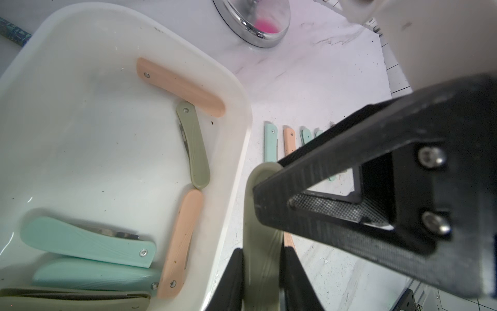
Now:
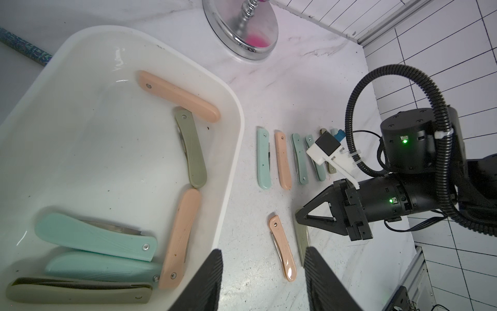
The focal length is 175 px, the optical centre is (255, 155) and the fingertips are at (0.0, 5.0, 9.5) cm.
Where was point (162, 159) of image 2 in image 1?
[162, 157]
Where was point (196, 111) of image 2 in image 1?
[199, 104]
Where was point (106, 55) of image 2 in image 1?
[96, 38]
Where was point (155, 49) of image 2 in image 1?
[152, 32]
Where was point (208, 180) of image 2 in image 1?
[212, 180]
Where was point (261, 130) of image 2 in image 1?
[269, 126]
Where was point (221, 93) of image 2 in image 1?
[227, 84]
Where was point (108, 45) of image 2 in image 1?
[98, 26]
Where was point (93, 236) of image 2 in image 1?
[85, 242]
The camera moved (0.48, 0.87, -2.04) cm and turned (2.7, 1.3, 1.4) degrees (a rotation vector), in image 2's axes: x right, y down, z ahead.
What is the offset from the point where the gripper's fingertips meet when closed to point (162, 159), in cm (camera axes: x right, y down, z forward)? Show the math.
Same point in image 1: (162, 157)
Lens distortion: small
Corrected for the turn = (162, 157) rotated by (-2.7, -1.3, -1.4) degrees = (157, 168)
Disparity in y = 168 − 159 = 9 px, too small to triangulate
Estimated depth ≈ 21.3 cm
Right of the camera = (x − centre x) × depth ÷ focal length = (162 − 255) × 21.3 ÷ 175 = -11.3 cm
Down from the camera = (y − centre y) × depth ÷ focal length = (159 − 155) × 21.3 ÷ 175 = 0.5 cm
Offset = (right, down, depth) − fingertips = (-11.3, 0.5, 21.3) − (0.0, 5.0, 9.5) = (-11.3, -4.5, 11.8) cm
Would closing now pinch that exact spot? no
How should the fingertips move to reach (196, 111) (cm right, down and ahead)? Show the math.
Same point in image 1: (199, 104)
Lens distortion: small
Corrected for the turn = (199, 104) rotated by (-2.7, -1.3, -1.4) degrees = (194, 114)
Disparity in y = 114 − 111 = 3 px, too small to triangulate
Estimated depth ≈ 23.5 cm
Right of the camera ≈ -8.0 cm
Down from the camera ≈ -5.6 cm
Offset = (right, down, depth) − fingertips = (-8.0, -5.6, 23.5) − (0.0, 5.0, 9.5) = (-8.0, -10.6, 14.0) cm
Would closing now pinch that exact spot? no
